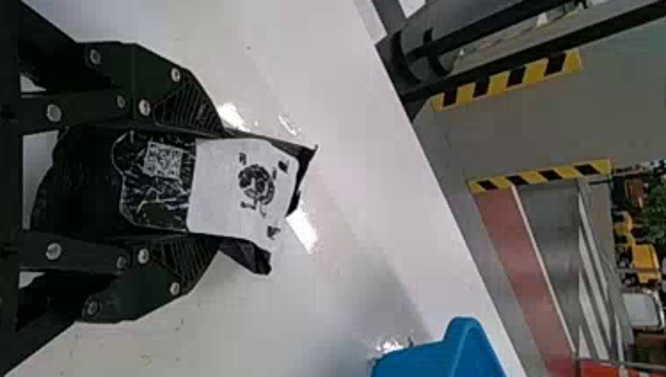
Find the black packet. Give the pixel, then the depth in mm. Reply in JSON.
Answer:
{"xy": [242, 205], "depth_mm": 186}

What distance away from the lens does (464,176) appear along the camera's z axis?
250.3 centimetres

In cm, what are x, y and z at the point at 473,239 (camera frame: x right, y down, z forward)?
(91.5, 33.0, 248.0)

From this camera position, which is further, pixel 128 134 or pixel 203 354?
pixel 203 354

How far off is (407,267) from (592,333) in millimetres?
6103

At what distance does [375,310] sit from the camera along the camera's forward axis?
31.1 centimetres

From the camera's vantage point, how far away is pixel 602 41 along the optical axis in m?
1.740

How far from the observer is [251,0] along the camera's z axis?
0.828ft

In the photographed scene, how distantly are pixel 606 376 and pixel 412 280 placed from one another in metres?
4.692

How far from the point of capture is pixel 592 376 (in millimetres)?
3812

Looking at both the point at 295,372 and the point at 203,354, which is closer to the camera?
the point at 203,354

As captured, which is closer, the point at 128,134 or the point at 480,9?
the point at 128,134

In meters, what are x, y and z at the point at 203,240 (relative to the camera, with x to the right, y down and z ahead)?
(-0.055, 0.022, 0.167)

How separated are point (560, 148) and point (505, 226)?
1.048 metres

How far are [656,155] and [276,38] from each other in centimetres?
235.0

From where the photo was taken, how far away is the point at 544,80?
1955mm

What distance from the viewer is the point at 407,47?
2161mm

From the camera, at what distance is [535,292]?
3.360m
